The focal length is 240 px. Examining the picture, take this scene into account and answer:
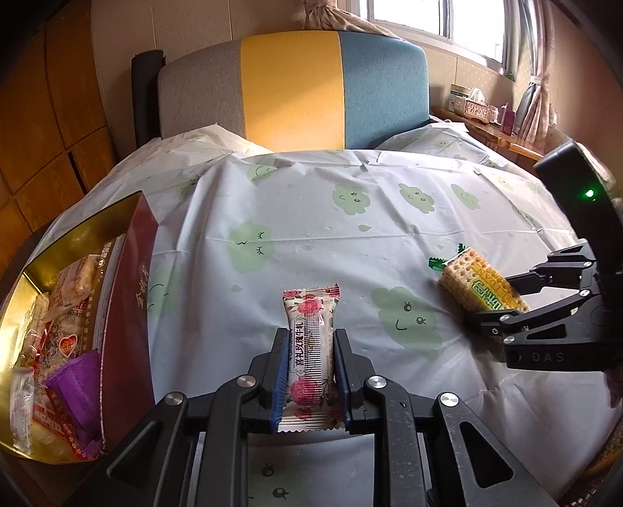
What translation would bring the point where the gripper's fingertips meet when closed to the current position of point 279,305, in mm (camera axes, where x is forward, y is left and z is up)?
(41, 21, 11)

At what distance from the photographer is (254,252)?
0.682 feet

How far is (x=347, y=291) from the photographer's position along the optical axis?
18.0 centimetres

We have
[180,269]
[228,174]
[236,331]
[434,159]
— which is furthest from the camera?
[434,159]

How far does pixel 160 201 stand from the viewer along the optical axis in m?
0.292

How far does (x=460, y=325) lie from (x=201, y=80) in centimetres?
105.0

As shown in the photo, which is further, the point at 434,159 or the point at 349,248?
the point at 434,159

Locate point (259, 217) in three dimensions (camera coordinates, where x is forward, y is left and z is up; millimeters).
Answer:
(243, 53, 58)

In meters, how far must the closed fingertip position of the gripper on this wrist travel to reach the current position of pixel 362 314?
0.052

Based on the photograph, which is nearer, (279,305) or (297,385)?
(297,385)

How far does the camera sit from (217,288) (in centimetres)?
18.0

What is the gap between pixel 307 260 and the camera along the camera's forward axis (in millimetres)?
203

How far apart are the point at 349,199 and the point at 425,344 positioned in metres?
0.186

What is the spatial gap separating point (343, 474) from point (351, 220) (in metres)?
0.220

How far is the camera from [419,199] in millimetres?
279

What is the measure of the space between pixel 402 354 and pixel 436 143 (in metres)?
0.828

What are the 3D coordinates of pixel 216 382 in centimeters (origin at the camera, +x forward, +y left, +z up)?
(13.1, 5.9, -6.9)

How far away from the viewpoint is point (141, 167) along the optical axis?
39.1cm

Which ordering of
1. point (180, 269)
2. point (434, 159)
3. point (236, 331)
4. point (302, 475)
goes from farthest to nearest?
point (434, 159) → point (180, 269) → point (236, 331) → point (302, 475)

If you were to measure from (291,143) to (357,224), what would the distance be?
28.95 inches

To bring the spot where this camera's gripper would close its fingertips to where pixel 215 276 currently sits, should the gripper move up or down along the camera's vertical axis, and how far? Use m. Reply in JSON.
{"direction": "up", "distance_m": 0.031}

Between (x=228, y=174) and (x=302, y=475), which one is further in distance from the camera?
(x=228, y=174)

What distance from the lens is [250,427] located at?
2.40 inches

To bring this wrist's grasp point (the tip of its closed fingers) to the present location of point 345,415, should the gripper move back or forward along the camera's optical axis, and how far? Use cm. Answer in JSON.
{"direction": "back", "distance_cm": 6.5}

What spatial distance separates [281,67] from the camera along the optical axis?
0.630 metres

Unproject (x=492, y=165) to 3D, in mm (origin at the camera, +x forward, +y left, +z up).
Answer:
(474, -511, 299)

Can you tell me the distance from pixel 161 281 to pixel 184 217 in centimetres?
8.8
